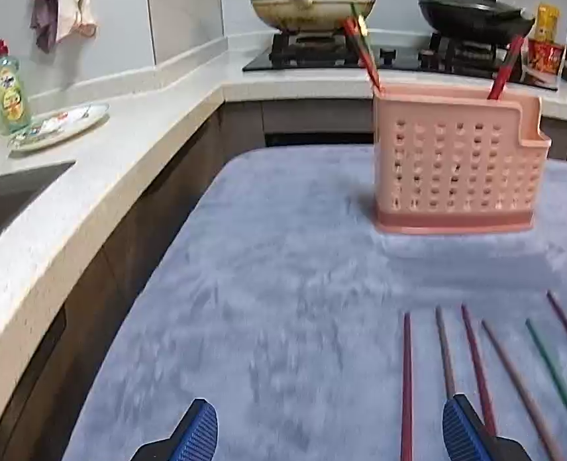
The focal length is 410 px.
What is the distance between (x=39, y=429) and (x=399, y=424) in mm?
298

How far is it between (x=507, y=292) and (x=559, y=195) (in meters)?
0.253

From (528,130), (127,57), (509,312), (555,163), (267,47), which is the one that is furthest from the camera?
(267,47)

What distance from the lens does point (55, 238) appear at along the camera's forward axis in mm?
340

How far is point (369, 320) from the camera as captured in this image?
0.314 m

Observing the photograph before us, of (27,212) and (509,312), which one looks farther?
(27,212)

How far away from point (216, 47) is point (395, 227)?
101.4 cm

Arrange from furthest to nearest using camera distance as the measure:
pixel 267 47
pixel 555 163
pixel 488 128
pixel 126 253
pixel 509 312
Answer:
pixel 267 47 > pixel 555 163 > pixel 126 253 > pixel 488 128 > pixel 509 312

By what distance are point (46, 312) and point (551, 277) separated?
46.1 cm

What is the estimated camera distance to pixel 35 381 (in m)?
0.268

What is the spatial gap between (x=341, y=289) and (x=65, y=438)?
0.301 meters

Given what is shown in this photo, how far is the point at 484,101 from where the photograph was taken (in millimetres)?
331

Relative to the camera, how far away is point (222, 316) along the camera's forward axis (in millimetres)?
335

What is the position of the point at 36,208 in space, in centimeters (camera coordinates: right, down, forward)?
(-28.0, -3.5, 40.2)

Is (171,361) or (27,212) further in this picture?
(27,212)

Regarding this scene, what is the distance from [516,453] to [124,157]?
511mm

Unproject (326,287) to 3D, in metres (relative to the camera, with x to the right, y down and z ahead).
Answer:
(0.038, 0.049, 0.353)

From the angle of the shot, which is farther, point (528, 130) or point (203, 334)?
point (528, 130)

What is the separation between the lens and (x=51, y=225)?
1.186 ft

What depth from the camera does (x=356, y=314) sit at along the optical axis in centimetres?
32.2

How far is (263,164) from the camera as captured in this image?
0.598 m

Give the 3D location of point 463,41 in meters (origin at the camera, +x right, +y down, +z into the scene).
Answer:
(0.461, -0.530, 0.942)

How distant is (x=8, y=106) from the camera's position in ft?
2.443
